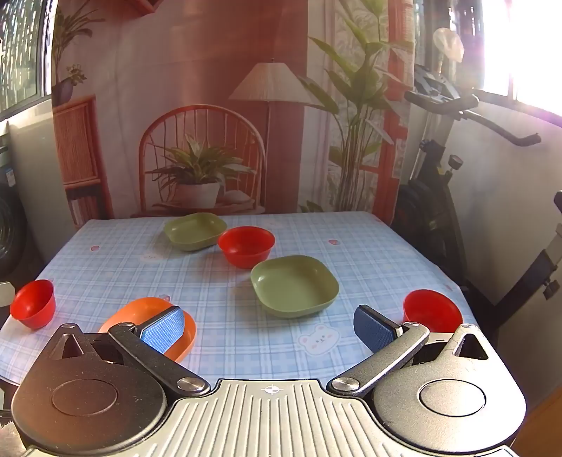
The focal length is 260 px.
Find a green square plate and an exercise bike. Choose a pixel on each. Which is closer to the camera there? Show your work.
Green square plate: pixel (293, 286), depth: about 49.6 cm
Exercise bike: pixel (426, 219), depth: about 86.8 cm
Depths: 49.6 < 86.8
Closer to the camera: green square plate
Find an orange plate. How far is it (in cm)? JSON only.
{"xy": [137, 311], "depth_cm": 39.9}
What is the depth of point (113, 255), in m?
0.567
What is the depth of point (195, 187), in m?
0.826
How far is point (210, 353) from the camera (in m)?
0.364
